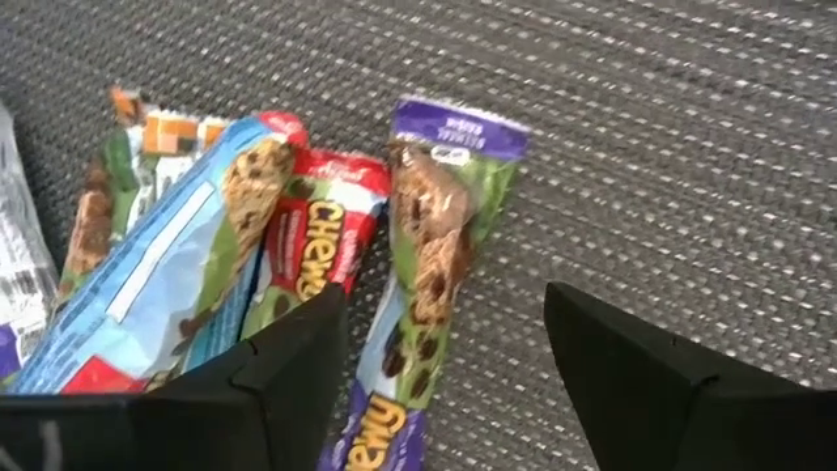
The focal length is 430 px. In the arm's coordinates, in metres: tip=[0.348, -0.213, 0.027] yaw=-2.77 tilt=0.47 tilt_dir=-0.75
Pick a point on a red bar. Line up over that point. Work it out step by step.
Red bar: at (315, 242)
Going straight down, the gripper lands at: (462, 301)
Gap right in the picture ≈ -0.044 m
Gap up in the picture ≈ 0.016 m
Picture right, in the arm's axes = (cos(yaw), sin(yaw)) = (cos(-2.77), sin(-2.77)) = (-0.932, -0.363)
Picture up, in the arm's axes = (-sin(yaw), cos(yaw)) = (0.363, -0.932)
Move = gap right · picture right + gap up · picture up = -0.044 · (-0.932, -0.363) + 0.016 · (0.363, -0.932) = (0.047, 0.001) m
Goal = tip + move = (0.348, -0.213) + (0.047, 0.001) = (0.395, -0.212) m
Distance to move = √(0.047² + 0.001²) = 0.047 m
Lined up already (within 0.02 m)? 0.047 ≥ 0.02, so no
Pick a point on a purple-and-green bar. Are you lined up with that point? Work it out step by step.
Purple-and-green bar: at (425, 280)
Going straight down, the gripper lands at: (462, 301)
Gap right in the picture ≈ -0.009 m
Gap up in the picture ≈ 0.005 m
Picture right, in the arm's axes = (cos(yaw), sin(yaw)) = (cos(-2.77), sin(-2.77)) = (-0.932, -0.363)
Picture up, in the arm's axes = (-sin(yaw), cos(yaw)) = (0.363, -0.932)
Move = gap right · picture right + gap up · picture up = -0.009 · (-0.932, -0.363) + 0.005 · (0.363, -0.932) = (0.010, -0.001) m
Goal = tip + move = (0.348, -0.213) + (0.010, -0.001) = (0.358, -0.214) m
Distance to move = √(0.010² + (-0.001)²) = 0.010 m
Lined up (within 0.02 m)? 0.010 < 0.02, so yes
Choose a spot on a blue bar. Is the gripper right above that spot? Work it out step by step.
Blue bar: at (171, 276)
Going straight down, the gripper lands at: (462, 301)
Gap right in the picture ≈ -0.076 m
Gap up in the picture ≈ 0.006 m
Picture right, in the arm's axes = (cos(yaw), sin(yaw)) = (cos(-2.77), sin(-2.77)) = (-0.932, -0.363)
Picture up, in the arm's axes = (-sin(yaw), cos(yaw)) = (0.363, -0.932)
Move = gap right · picture right + gap up · picture up = -0.076 · (-0.932, -0.363) + 0.006 · (0.363, -0.932) = (0.073, 0.022) m
Goal = tip + move = (0.348, -0.213) + (0.073, 0.022) = (0.421, -0.191) m
Distance to move = √(0.073² + 0.022²) = 0.076 m
Lined up (within 0.02 m)? 0.076 ≥ 0.02, so no
